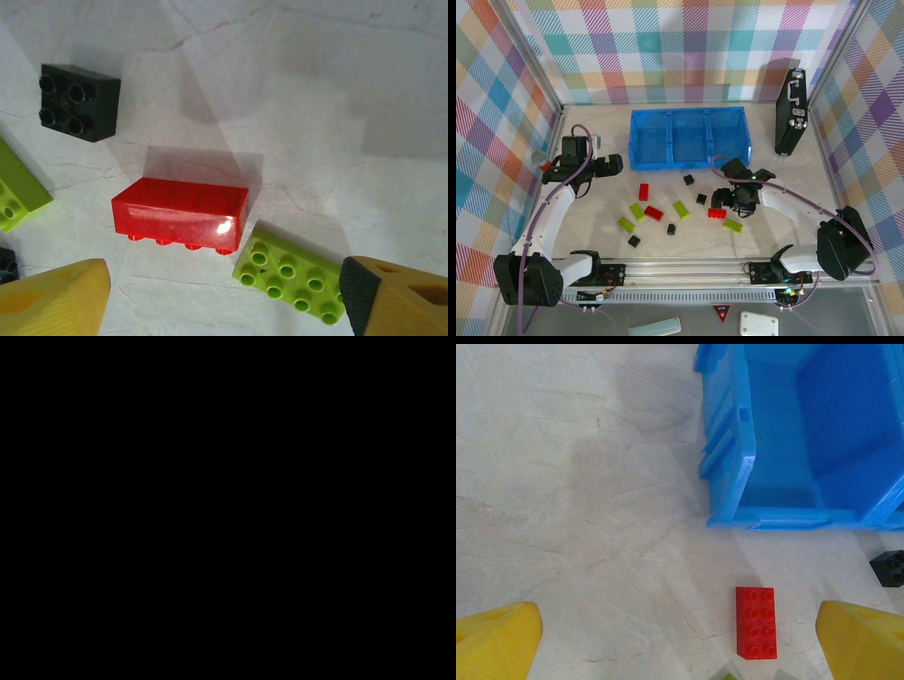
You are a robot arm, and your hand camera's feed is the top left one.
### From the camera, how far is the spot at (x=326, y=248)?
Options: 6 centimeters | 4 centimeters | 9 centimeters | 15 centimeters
15 centimeters

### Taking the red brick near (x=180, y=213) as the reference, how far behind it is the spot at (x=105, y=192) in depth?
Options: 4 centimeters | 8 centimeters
4 centimeters

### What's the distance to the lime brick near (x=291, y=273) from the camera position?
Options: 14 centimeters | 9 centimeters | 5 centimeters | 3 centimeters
14 centimeters

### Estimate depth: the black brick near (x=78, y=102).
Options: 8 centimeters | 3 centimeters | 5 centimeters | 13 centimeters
13 centimeters

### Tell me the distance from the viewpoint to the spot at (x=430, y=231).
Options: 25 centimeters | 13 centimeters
13 centimeters

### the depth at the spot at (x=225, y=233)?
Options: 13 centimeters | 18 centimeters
13 centimeters

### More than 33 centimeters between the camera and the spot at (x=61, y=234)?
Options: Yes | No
No

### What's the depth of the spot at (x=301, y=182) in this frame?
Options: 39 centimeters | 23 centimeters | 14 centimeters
14 centimeters

